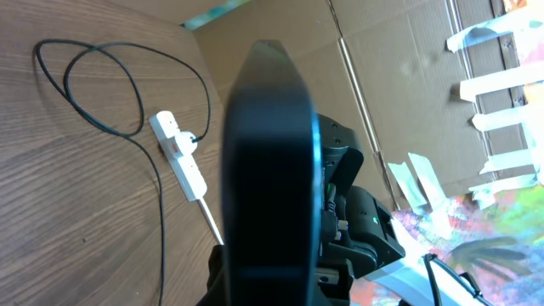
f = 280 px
Hey, which is nearer the camera, the spot at pixel (184,105) or the spot at pixel (38,134)?
Answer: The spot at pixel (38,134)
Please determine whether the spot at pixel (433,251) is closer to the camera than the spot at pixel (85,185).
Answer: No
Going by depth from the camera, is the spot at pixel (211,106) the nearer one relative to the spot at pixel (46,179)?
Answer: No
Please tell me the depth of the spot at pixel (413,110) as seen from the camera. Use inches.
Answer: 33.4 inches
I need the actual distance from the spot at pixel (46,179) to the spot at pixel (433,251), not the on-screen one. Use inches.
Answer: 43.0 inches
